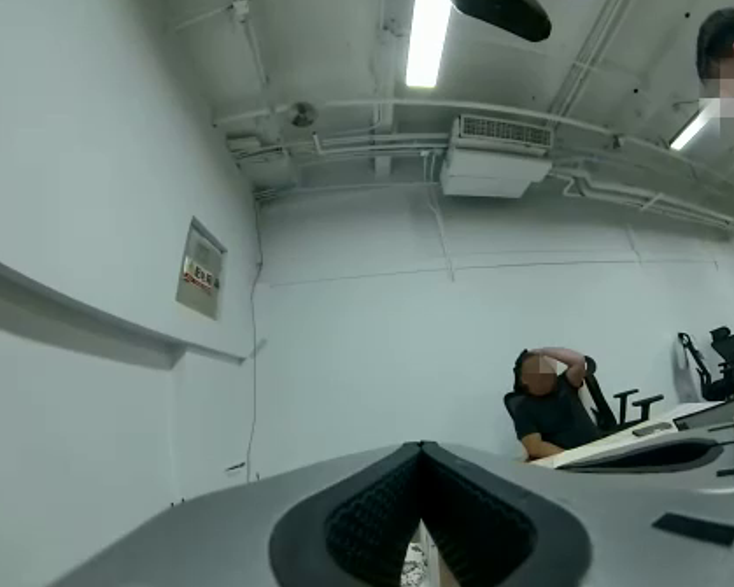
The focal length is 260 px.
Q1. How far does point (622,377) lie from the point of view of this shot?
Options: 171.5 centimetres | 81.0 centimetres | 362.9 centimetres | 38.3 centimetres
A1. 171.5 centimetres

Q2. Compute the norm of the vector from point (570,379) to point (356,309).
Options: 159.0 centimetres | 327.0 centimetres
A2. 159.0 centimetres

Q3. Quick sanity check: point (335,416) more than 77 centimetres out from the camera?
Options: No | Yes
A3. Yes

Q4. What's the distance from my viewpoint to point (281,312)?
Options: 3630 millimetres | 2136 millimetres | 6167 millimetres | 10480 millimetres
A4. 2136 millimetres

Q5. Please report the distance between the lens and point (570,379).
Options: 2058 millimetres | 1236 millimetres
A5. 1236 millimetres

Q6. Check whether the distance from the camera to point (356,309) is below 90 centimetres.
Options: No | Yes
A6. No

